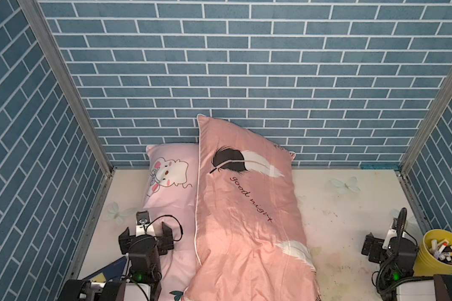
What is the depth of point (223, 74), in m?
0.971
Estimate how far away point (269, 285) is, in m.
0.843
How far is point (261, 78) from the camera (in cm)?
98.0
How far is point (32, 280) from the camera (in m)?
0.831
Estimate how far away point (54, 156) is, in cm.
92.5
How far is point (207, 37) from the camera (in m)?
0.885
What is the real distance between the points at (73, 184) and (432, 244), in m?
1.122
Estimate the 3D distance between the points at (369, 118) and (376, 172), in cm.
24.2
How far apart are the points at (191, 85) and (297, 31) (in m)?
0.358
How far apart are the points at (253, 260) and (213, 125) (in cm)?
48.5
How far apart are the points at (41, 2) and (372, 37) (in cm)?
89.2
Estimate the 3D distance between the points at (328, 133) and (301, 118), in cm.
12.3
